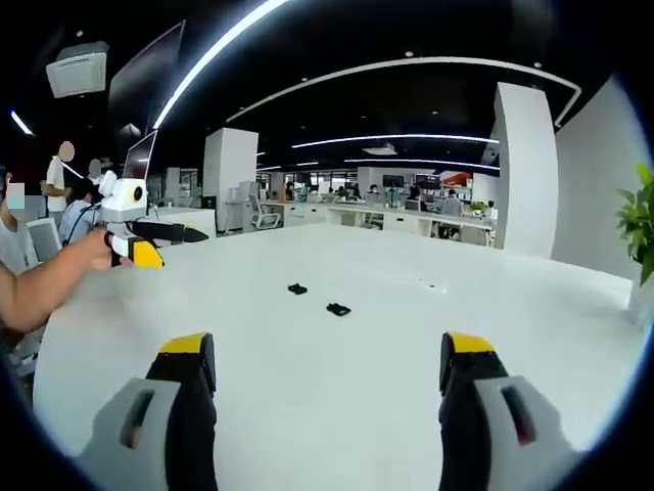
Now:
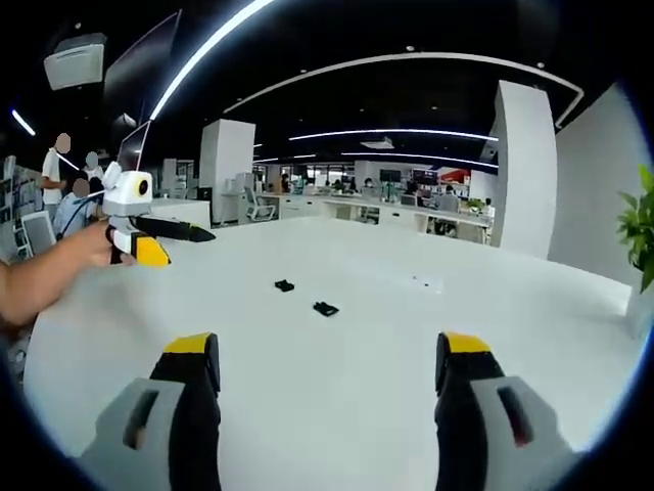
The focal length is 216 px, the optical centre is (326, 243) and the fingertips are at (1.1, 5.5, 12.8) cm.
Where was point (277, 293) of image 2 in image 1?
[290, 296]
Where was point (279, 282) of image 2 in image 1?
[292, 286]
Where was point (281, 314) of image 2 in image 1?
[292, 315]
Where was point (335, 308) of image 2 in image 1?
[347, 308]
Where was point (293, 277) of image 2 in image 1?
[305, 280]
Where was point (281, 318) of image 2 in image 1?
[292, 319]
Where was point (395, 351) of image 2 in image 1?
[404, 347]
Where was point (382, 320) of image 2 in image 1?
[391, 319]
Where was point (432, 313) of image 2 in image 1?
[438, 313]
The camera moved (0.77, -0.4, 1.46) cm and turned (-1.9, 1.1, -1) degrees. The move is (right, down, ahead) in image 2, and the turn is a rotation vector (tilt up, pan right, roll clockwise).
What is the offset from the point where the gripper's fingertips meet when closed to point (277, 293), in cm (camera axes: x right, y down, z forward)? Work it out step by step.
Same point in image 1: (290, 296)
Lens distortion: small
Corrected for the turn = (290, 296) rotated by (1.9, -1.1, 1) degrees = (285, 288)
Parallax in x = 285 - 277 = 8 px, too small to triangulate
Estimated depth ≈ 30.8 cm
Right of the camera ≈ -7.2 cm
Down from the camera ≈ 7.4 cm
Offset = (right, down, depth) - fingertips = (-7.2, 7.4, 30.8) - (1.1, 5.5, 12.8) = (-8.3, 1.9, 18.0) cm
Is that point where the fingertips would close? no
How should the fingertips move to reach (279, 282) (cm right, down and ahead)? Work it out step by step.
Same point in image 1: (292, 286)
Lens distortion: small
Corrected for the turn = (292, 286) rotated by (1.9, -1.1, 1) degrees = (287, 278)
Parallax in x = 287 - 279 = 8 px, too small to triangulate
Estimated depth ≈ 33.5 cm
Right of the camera ≈ -7.5 cm
Down from the camera ≈ 6.3 cm
Offset = (right, down, depth) - fingertips = (-7.5, 6.3, 33.5) - (1.1, 5.5, 12.8) = (-8.6, 0.8, 20.7) cm
Is that point where the fingertips would close? no
